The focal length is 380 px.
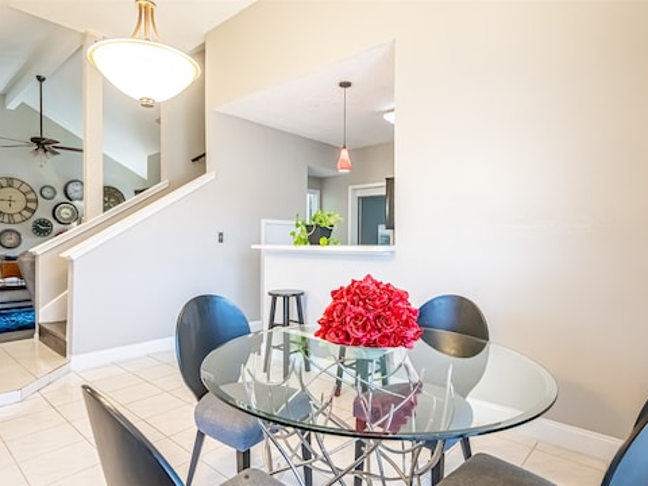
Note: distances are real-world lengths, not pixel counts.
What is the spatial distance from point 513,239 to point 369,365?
1.21 metres

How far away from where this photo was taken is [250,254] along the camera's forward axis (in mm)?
4755

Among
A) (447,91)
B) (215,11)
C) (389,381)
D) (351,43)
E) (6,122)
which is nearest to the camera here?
(389,381)

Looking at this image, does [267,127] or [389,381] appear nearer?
[389,381]

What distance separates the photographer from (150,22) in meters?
2.19

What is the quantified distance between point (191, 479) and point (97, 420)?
108cm

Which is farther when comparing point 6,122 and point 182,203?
point 6,122

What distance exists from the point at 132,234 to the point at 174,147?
77.4 inches

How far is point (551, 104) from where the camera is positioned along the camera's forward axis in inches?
83.6

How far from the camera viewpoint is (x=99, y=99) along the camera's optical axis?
4.41 metres

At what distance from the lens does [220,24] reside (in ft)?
13.8

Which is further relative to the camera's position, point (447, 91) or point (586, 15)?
point (447, 91)

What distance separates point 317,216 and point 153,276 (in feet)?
6.06

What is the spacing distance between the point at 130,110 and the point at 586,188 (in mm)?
7057

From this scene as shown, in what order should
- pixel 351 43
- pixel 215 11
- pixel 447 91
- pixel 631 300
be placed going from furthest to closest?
pixel 215 11 > pixel 351 43 > pixel 447 91 > pixel 631 300

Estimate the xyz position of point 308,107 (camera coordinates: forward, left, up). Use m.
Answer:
(4.21, 0.18, 1.52)

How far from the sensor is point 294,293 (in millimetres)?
3294

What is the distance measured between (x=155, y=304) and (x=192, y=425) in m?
1.82

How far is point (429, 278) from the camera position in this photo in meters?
2.59

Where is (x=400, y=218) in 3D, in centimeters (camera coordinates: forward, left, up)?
(272, -54, 18)

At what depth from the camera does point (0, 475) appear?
5.98 ft

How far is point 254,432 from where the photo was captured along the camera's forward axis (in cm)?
147

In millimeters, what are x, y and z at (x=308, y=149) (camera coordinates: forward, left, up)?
(5474, 232, 1362)
